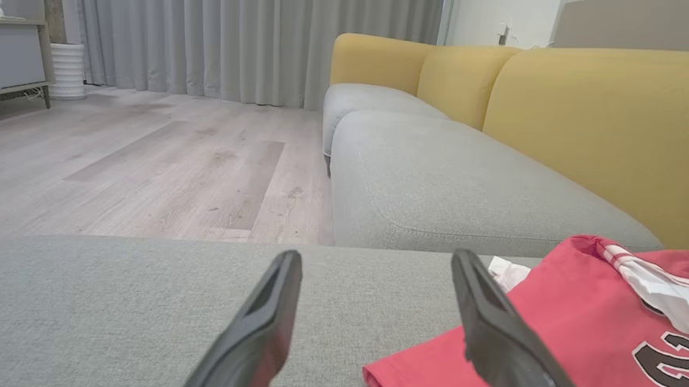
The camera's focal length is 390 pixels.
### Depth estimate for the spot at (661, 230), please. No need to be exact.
about 0.7 metres

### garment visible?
yes

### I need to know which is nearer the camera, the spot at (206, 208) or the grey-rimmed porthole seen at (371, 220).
not in view

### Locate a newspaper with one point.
not in this picture

